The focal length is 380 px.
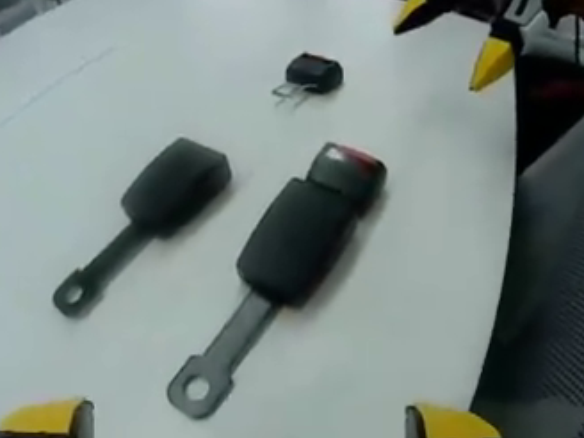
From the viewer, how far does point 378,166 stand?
0.264 m

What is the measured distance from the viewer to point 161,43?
48.3 cm

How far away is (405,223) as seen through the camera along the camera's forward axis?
257 millimetres

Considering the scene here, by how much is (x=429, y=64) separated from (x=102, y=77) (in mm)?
423

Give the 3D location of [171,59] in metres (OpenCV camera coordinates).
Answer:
(-0.150, -0.208, 0.439)

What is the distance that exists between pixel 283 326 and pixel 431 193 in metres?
0.156

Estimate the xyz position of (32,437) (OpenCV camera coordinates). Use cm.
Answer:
(-6.3, 5.5, 6.6)

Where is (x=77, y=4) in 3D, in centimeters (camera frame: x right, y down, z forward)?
(-55.4, -58.7, 77.1)

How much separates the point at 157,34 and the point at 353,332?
1.736ft

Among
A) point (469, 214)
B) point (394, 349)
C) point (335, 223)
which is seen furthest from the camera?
point (469, 214)

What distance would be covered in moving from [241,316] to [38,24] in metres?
0.941

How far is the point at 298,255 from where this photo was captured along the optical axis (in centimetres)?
21.1

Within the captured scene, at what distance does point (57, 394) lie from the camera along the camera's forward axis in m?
0.167

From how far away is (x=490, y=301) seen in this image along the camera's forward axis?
0.215 m

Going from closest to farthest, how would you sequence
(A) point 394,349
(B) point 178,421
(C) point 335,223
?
(B) point 178,421
(A) point 394,349
(C) point 335,223

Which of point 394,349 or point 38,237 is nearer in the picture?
point 394,349

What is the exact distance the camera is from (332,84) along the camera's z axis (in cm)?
37.7

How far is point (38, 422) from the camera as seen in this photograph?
72mm

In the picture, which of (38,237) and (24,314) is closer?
(24,314)

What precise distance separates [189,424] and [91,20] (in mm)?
785

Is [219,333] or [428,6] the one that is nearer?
[219,333]

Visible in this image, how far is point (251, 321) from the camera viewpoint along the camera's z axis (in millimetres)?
203

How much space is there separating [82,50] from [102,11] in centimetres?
26.7
